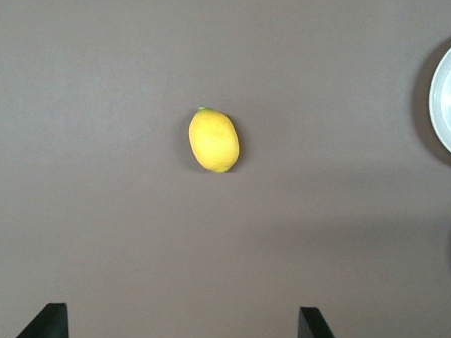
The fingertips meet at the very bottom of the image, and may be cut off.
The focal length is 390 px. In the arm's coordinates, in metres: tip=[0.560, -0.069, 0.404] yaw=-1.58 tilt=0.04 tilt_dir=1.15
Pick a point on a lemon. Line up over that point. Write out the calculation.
Lemon: at (212, 134)
Where the gripper would land: (212, 200)
Offset right in the image ≈ 0.005 m
Offset up in the image ≈ 0.094 m
Image right, in the arm's axes = (cos(yaw), sin(yaw)) = (cos(-1.58), sin(-1.58)) = (-0.009, -1.000)
Image up, in the arm's axes = (-sin(yaw), cos(yaw)) = (1.000, -0.009)
Move = offset right × image right + offset up × image up = 0.005 × (-0.009, -1.000) + 0.094 × (1.000, -0.009) = (0.094, -0.006) m
Goal = tip + move = (0.560, -0.069) + (0.094, -0.006) = (0.654, -0.075) m
Distance to move = √(0.094² + (-0.006)²) = 0.094 m
Lined up before the move (within 0.02 m)? 0.094 ≥ 0.02, so no
